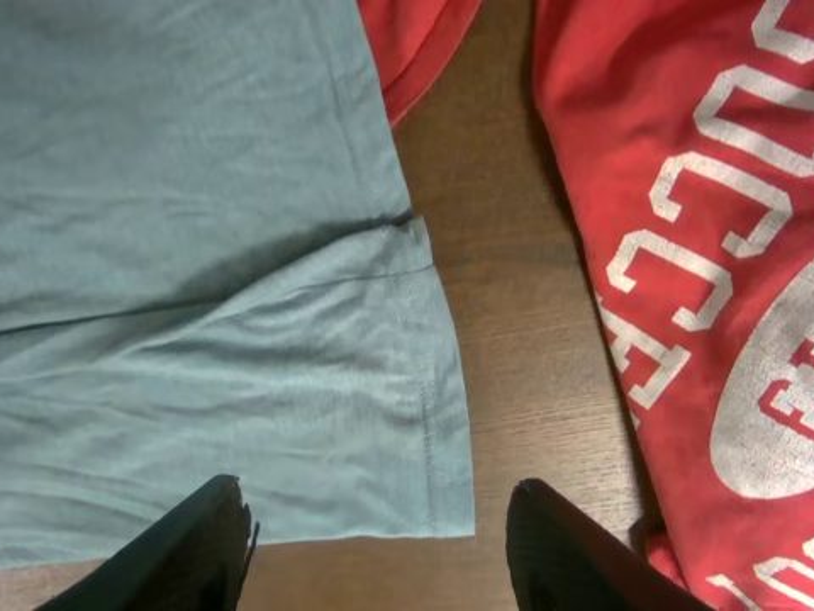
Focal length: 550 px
- the red shirt at pixel [755, 255] sideways distance from gripper: 15.0 cm right
- the red shirt at pixel [755, 255] z-depth: 21.5 cm
